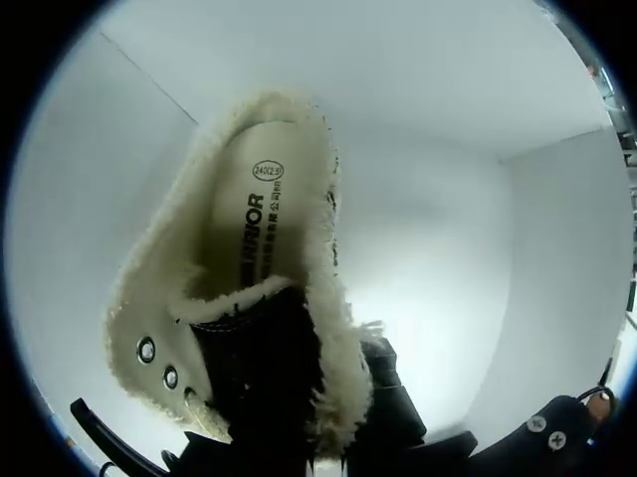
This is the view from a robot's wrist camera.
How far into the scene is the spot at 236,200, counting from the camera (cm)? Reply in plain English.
The depth of the spot at 236,200 is 10.6 centimeters.
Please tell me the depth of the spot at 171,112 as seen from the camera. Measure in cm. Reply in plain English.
In this image, the depth of the spot at 171,112 is roughly 11.5 centimeters.
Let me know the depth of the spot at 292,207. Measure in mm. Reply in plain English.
Seen from the camera, the spot at 292,207 lies at a depth of 107 millimeters.
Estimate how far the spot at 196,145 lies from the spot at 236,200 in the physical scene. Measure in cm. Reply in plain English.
A string stretched from the spot at 236,200 to the spot at 196,145 would measure 6.8 centimeters.
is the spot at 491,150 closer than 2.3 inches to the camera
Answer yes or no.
no
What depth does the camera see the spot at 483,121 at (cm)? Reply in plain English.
The camera is separated from the spot at 483,121 by 14.0 centimeters.
